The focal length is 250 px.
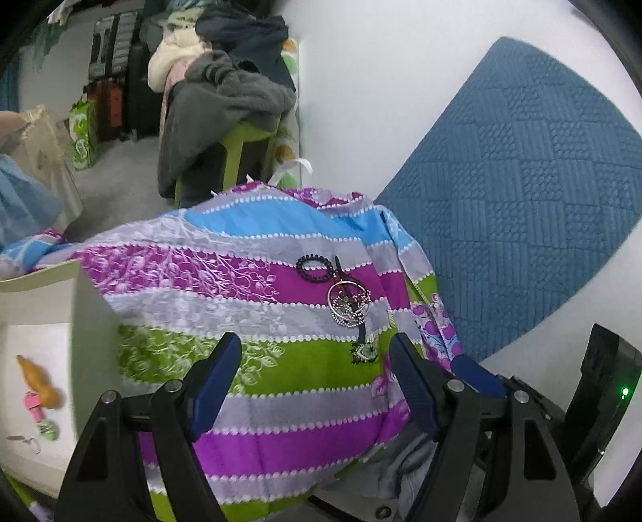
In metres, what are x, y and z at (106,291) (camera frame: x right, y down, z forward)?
(-0.248, 0.026, 0.213)

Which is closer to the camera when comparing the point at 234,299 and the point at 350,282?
the point at 234,299

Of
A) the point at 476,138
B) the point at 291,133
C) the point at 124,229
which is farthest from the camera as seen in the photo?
the point at 291,133

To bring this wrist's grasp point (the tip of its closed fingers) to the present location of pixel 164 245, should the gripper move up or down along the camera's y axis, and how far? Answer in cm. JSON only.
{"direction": "up", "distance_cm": 6.5}

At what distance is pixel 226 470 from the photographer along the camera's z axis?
0.524ft

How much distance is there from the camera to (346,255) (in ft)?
1.300

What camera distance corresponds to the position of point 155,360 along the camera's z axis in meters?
0.194

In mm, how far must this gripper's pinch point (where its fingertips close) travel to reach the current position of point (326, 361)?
161

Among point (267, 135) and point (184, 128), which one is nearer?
point (184, 128)

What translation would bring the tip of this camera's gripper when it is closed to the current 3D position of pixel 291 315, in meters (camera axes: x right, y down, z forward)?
(-0.029, 0.021, 0.168)

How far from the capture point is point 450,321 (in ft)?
1.113

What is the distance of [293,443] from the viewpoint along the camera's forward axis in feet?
0.657

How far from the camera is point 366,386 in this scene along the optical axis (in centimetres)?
27.7

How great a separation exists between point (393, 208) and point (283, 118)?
551 millimetres

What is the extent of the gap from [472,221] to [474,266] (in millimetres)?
68

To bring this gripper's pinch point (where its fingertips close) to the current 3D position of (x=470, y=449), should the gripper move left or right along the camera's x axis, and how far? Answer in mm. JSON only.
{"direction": "right", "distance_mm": 42}

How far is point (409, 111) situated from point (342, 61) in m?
0.326

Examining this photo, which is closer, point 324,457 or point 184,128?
point 324,457

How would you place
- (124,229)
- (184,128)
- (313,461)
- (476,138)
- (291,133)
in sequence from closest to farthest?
1. (313,461)
2. (124,229)
3. (476,138)
4. (184,128)
5. (291,133)

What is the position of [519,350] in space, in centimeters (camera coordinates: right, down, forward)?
(35.9, 14.3, 30.8)

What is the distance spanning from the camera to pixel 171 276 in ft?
0.828

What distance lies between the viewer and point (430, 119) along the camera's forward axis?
14.40 inches

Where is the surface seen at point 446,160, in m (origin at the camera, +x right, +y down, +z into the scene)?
(0.210, -0.175, 0.330)

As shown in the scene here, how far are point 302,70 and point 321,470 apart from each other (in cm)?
107.5

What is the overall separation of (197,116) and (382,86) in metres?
0.466

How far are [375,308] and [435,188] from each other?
220 millimetres

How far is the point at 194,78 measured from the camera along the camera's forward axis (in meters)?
0.476
